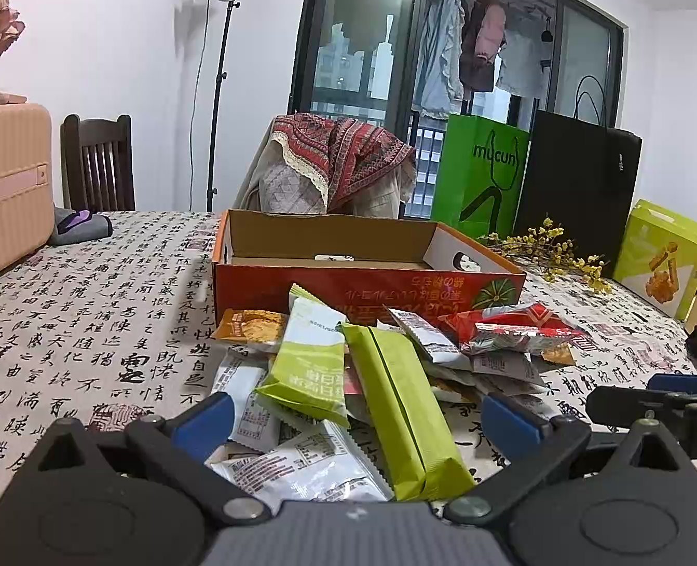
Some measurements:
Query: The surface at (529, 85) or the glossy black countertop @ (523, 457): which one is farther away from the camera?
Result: Glossy black countertop not visible
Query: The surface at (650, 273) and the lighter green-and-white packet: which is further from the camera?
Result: surface at (650, 273)
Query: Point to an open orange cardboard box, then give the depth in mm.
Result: (362, 287), 357 mm
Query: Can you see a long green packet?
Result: Yes
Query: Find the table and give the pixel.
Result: (77, 328)
